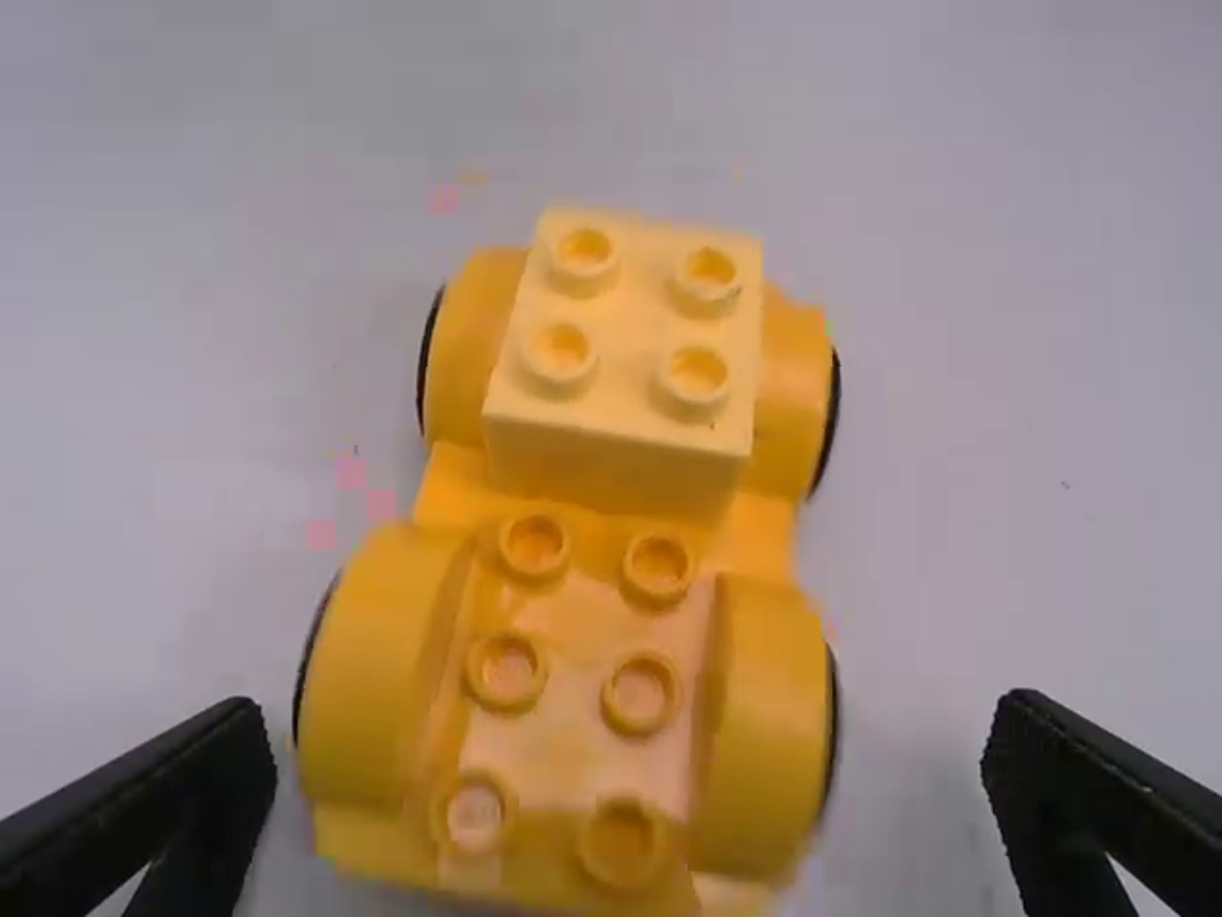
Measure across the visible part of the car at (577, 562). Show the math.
Real span ≈ 5.5 cm
Endpoints: (361, 544), (797, 581)
Span in pixels = sqrt((797 - 361)^2 + (581 - 544)^2) = 438 px
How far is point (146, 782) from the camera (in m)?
0.071
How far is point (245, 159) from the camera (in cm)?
15.8
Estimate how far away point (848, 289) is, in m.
0.155
